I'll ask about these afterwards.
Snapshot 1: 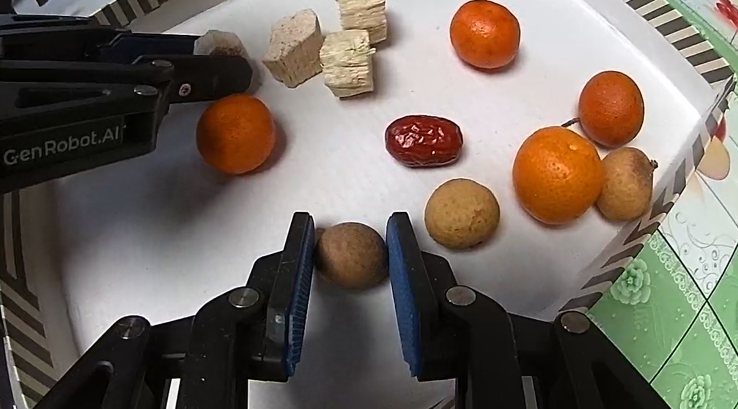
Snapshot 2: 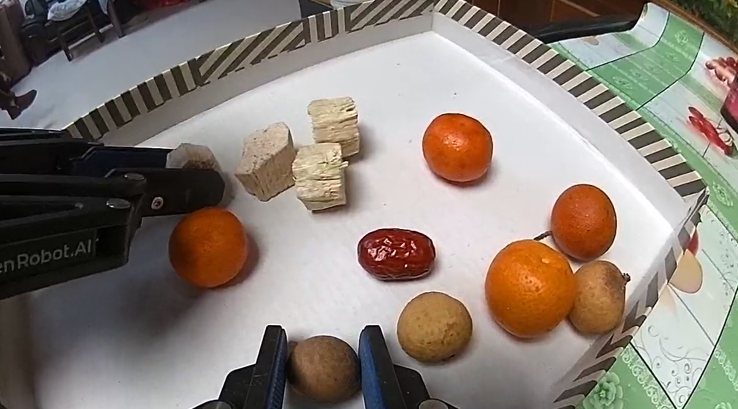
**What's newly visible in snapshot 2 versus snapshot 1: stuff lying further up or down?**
up

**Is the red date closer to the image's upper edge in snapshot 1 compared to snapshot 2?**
yes

